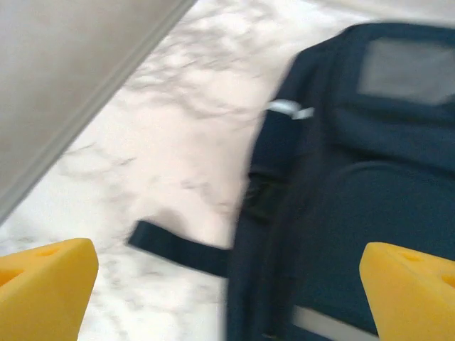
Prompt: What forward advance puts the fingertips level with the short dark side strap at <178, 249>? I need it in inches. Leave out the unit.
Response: 4.6

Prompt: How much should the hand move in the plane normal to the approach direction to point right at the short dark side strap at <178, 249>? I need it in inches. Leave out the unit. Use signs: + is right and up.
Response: (-1.9, -4.5)

